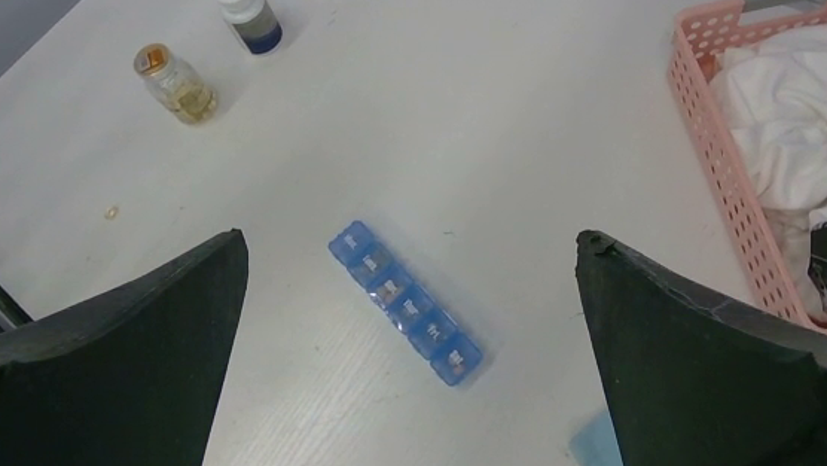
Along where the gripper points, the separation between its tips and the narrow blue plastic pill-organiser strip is 0.140 m.
